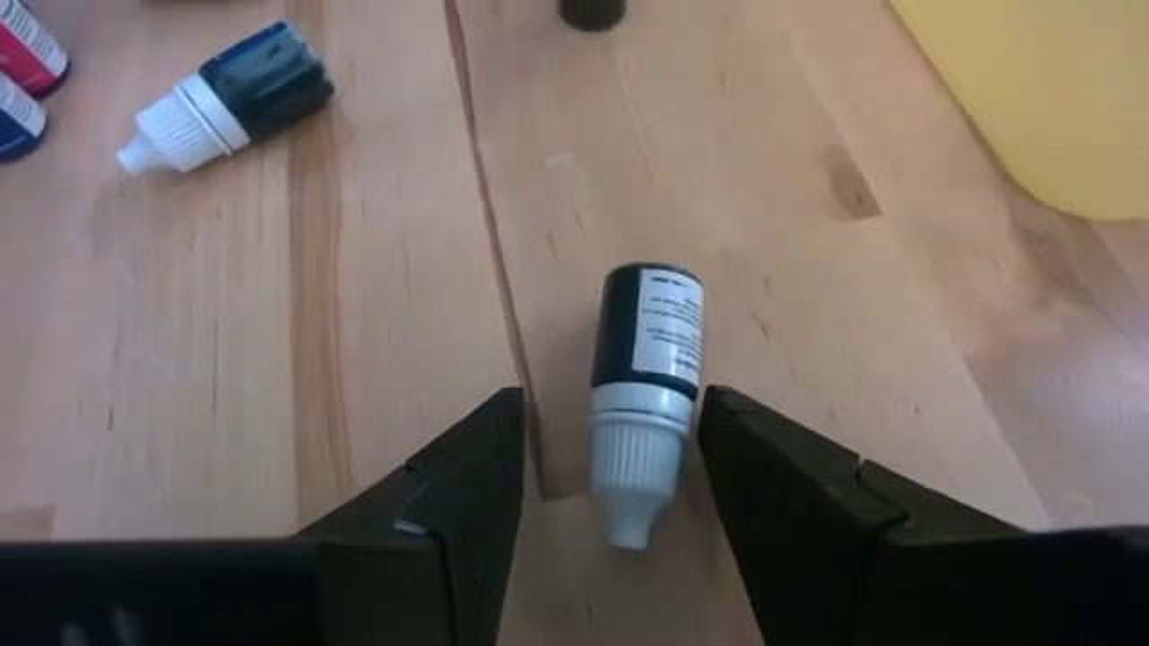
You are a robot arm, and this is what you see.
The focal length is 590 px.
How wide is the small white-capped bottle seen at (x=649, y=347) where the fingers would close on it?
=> ~1.7 centimeters
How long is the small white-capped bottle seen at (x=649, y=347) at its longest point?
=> ~4.8 centimeters
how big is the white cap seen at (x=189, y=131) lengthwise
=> ~2.5 centimeters
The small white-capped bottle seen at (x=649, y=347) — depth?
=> ~9.8 centimeters
